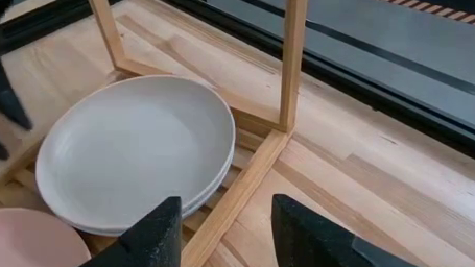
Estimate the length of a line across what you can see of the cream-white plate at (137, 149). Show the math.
Real size ≈ 19.5 cm
Edge pixels: (36, 180), (234, 127)
Size in the image = sqrt((234 - 36)^2 + (180 - 127)^2) = 205 px
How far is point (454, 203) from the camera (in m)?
0.29
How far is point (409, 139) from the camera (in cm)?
33.9
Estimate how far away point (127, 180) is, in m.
0.34
